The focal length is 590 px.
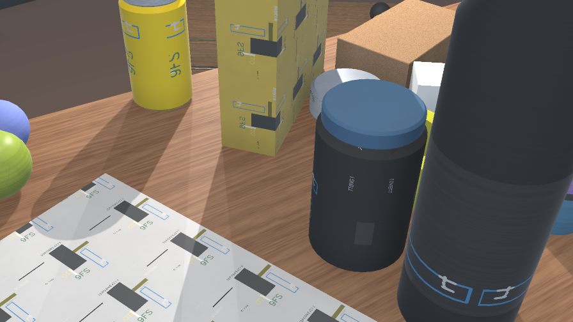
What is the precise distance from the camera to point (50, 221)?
0.52 m

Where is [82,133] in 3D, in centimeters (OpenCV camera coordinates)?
(-21.5, -2.9, 62.8)

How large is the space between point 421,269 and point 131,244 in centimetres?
24.2

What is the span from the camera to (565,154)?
1.054 feet

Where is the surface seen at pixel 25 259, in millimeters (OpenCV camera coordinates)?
(-212, 80, 483)

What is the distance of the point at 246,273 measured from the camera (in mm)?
478

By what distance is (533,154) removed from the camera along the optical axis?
1.041 feet

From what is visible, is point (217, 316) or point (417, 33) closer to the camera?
point (217, 316)

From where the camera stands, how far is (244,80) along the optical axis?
22.01 inches

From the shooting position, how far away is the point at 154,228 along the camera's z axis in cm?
51.6

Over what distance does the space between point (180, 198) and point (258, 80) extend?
0.13 metres

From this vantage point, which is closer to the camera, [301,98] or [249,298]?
[249,298]

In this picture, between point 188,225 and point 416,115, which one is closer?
point 416,115

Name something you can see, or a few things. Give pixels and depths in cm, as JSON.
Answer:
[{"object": "box", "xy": [398, 41], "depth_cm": 72.4}, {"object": "jar", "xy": [366, 173], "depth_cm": 41.4}]

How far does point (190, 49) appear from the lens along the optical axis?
5.845 feet

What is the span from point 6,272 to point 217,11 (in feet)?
0.92

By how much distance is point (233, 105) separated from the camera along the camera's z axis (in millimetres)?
580

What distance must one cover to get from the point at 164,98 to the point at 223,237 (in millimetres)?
210
